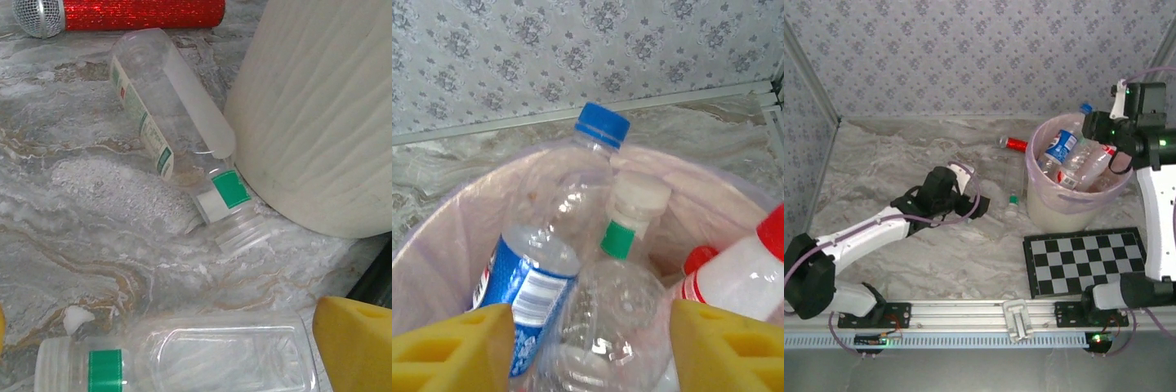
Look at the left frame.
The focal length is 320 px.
- How far are you from the bin located at (328, 106)? Measure from the fingertips. Use meters. Tell me briefly.
- The fingertips are 0.171 metres from the bin located at (328, 106).
